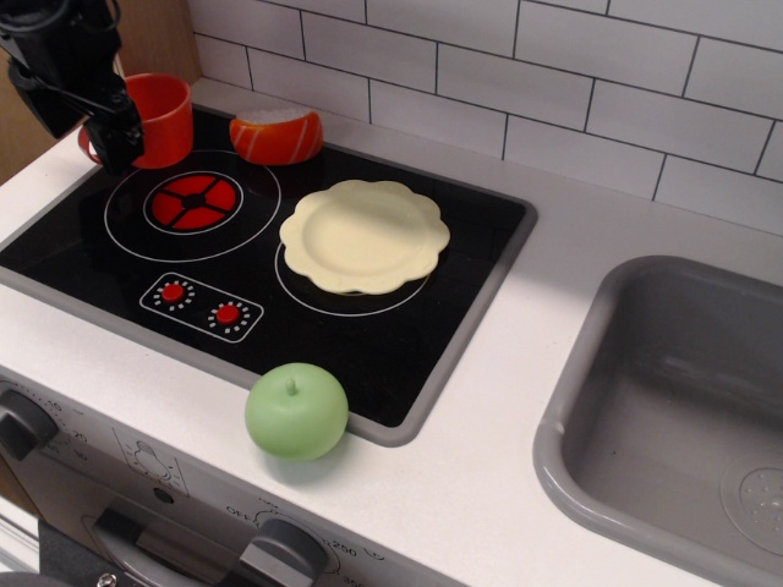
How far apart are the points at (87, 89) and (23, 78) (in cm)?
5.6
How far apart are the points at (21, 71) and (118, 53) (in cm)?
6.2
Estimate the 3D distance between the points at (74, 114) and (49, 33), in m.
0.10
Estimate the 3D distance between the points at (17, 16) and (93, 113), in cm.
6.7
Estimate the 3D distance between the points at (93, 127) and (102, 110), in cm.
1.5
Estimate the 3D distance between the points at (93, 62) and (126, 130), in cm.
4.1
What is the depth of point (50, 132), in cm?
47.2
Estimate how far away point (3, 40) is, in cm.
43.0
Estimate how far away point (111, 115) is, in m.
0.42
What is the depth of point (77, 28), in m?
0.40
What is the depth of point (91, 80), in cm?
41.6
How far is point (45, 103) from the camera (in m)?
0.46
